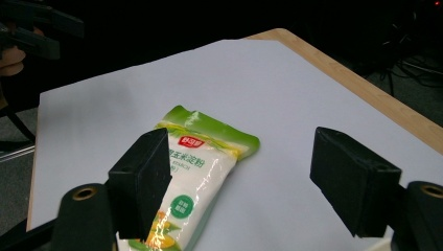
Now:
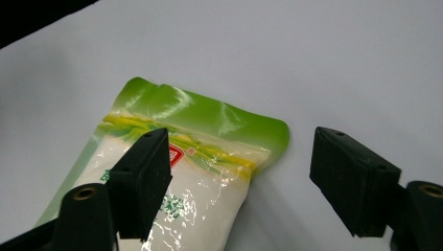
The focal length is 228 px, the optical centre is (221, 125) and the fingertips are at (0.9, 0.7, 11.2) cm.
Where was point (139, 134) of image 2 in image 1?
[180, 133]
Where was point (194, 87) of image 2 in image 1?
[211, 114]
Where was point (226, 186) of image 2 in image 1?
[226, 157]
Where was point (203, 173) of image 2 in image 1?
[215, 151]
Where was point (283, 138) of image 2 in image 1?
[256, 143]
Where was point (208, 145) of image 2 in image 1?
[217, 140]
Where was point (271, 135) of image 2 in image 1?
[250, 141]
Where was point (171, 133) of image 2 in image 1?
[198, 133]
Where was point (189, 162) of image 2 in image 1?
[208, 146]
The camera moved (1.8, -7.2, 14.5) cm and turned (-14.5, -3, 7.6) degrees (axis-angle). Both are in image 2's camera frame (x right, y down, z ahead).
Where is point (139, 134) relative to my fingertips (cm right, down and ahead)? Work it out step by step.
Match in image 1: (180, 133)
Lens distortion: small
Without the rotation = (180, 133) rotated by (14.5, 3, -7.6) degrees = (189, 80)
Parallax in y = 80 - 134 = -54 px
Pixels from centre = 80 - 125 = -45 px
Depth = (focal length * move down - pixels from centre * move ahead) / parallax = (228 * (-7.2) - (-45) * 14.5) / (-54) = (-1641.6 - (-652.5)) / (-54) = -989.1 / (-54) = 18.3 cm
Right of the camera = (x - centre x) * depth / focal length = (139 - 221) * 18.3 / 228 = -6.6 cm
Down from the camera = (y - centre y) * depth / focal length = (134 - 125) * 18.3 / 228 = 0.7 cm
From the fingertips = (right, down, depth) - fingertips = (-6.6, 0.7, 18.3) - (0.9, 0.7, 11.2) = (-7.5, 0.0, 7.1) cm
Would the fingertips close on that exact spot? no
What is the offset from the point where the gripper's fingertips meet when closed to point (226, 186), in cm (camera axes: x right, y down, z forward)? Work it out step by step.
Match in image 1: (226, 157)
Lens distortion: small
Without the rotation = (226, 157) rotated by (14.5, 3, -7.6) degrees = (238, 97)
Parallax in y = 97 - 186 = -89 px
Pixels from centre = 97 - 125 = -28 px
Depth = (focal length * move down - pixels from centre * move ahead) / parallax = (228 * (-7.2) - (-28) * 14.5) / (-89) = (-1641.6 - (-406)) / (-89) = -1235.6 / (-89) = 13.9 cm
Right of the camera = (x - centre x) * depth / focal length = (226 - 221) * 13.9 / 228 = 0.3 cm
Down from the camera = (y - centre y) * depth / focal length = (186 - 125) * 13.9 / 228 = 3.7 cm
From the fingertips = (right, down, depth) - fingertips = (0.3, 3.7, 13.9) - (0.9, 0.7, 11.2) = (-0.6, 3.0, 2.7) cm
Would the fingertips close on that exact spot? no
